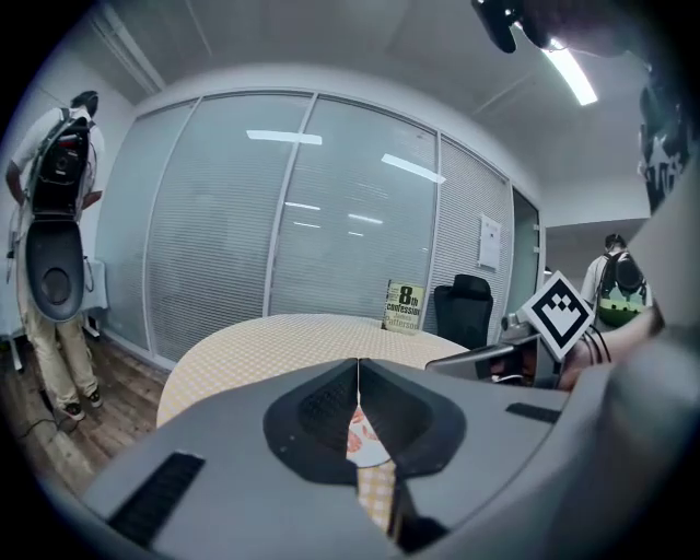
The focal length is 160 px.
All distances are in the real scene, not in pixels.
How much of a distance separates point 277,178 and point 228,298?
82.8cm

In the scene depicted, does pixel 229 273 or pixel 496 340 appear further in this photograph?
pixel 496 340

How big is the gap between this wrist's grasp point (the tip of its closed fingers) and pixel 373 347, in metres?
0.509

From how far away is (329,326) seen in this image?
0.732m

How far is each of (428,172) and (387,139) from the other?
0.407 m

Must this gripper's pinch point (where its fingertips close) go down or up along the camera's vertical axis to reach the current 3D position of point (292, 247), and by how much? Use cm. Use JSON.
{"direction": "up", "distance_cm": 24.7}

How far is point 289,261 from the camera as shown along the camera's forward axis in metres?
0.973

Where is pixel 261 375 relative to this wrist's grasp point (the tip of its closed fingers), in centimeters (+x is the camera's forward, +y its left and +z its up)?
(20.8, 21.6, -16.8)

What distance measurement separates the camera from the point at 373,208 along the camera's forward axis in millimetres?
1047

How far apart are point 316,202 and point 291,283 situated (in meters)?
0.534

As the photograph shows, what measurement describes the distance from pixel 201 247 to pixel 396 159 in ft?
4.903

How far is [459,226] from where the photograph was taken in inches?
47.13

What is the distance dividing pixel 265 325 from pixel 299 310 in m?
0.400

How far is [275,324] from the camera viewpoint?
0.637 m

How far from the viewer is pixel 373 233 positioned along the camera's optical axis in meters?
1.059

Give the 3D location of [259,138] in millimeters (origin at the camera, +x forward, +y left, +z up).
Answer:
(849, 649, 983)

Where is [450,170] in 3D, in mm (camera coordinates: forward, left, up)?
(1151, -837, 943)

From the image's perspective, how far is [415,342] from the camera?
0.658 meters

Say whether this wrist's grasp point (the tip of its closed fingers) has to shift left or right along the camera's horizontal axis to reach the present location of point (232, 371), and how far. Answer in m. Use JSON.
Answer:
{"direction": "left", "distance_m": 0.284}

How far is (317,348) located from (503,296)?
190.1 cm

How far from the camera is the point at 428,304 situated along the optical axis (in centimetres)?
116.6

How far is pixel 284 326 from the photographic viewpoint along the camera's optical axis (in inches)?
24.94

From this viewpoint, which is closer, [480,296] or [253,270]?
[253,270]

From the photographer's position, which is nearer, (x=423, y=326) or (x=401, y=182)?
(x=401, y=182)

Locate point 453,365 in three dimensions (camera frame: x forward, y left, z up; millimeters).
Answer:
(153, -110, -96)
